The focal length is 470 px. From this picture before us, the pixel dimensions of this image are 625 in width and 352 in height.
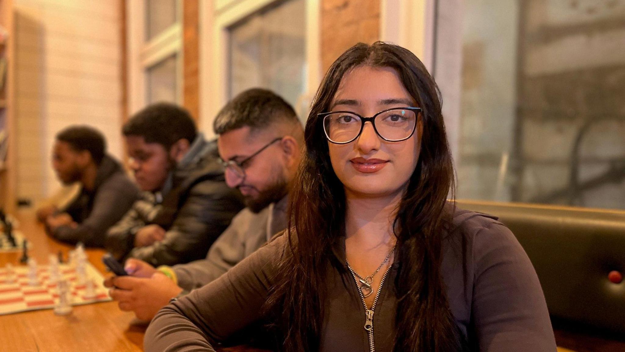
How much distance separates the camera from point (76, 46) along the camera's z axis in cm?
456

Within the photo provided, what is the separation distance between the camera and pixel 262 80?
3027 mm

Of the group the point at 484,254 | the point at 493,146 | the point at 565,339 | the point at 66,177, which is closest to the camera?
the point at 484,254

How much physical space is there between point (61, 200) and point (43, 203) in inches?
15.5

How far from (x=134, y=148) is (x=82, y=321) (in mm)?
1049

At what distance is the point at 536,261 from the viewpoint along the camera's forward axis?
1.18 meters

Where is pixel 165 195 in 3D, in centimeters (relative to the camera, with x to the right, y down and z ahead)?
(-66, 9, 211)

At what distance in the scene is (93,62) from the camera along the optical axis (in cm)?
464

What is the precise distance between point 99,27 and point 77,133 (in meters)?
1.97

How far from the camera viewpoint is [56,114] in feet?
14.6

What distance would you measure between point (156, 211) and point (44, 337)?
1.10 metres

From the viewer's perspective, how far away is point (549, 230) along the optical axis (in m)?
1.16

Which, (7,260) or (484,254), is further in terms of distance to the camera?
(7,260)

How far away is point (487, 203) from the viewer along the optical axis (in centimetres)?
136

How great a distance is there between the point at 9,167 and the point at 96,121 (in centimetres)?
91

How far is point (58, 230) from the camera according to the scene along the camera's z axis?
8.79ft

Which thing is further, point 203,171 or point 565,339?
point 203,171

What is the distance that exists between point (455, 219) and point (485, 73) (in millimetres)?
1268

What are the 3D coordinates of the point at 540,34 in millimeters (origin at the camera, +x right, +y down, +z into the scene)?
(838, -520, 1736)

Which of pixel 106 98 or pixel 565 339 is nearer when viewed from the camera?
pixel 565 339

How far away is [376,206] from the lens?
91cm

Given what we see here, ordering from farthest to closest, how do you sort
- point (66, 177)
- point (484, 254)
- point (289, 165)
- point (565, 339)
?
point (66, 177), point (289, 165), point (565, 339), point (484, 254)

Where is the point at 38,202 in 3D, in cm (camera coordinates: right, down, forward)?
(-256, 25, 441)
